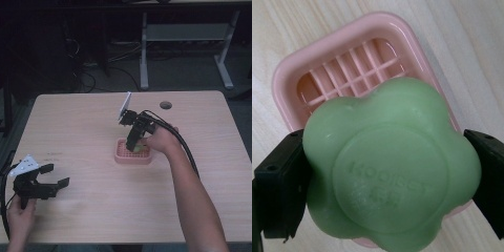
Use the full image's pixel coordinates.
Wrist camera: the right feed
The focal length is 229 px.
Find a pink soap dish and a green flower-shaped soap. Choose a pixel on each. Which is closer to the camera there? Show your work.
Pink soap dish: at (353, 68), depth: about 14.5 cm
Green flower-shaped soap: at (390, 169), depth: about 6.5 cm
Comparison: 6.5 < 14.5
Closer: green flower-shaped soap
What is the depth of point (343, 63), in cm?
13.9
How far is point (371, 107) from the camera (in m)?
0.069
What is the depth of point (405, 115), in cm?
6.5
